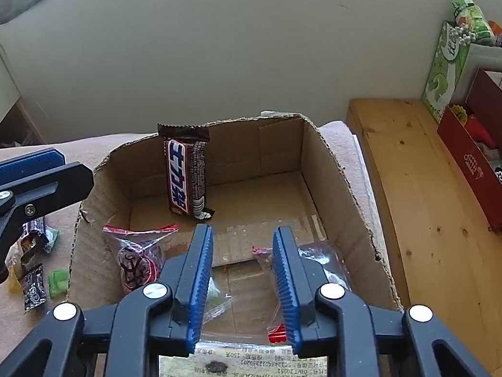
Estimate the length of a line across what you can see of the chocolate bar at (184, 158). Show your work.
Real span ≈ 6.8 cm
Endpoints: (183, 126), (187, 216)
Span in the image = √((187 − 183)² + (216 − 126)²) = 90 px
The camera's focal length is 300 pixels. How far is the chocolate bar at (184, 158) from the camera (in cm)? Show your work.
Depth = focal length × real span / span in the image = 300 × 6.8 / 90 = 22.7 cm
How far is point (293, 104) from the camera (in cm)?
74.8
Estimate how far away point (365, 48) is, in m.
0.618
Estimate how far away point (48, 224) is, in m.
0.248
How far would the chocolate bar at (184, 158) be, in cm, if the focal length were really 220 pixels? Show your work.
Depth = focal length × real span / span in the image = 220 × 6.8 / 90 = 16.6 cm
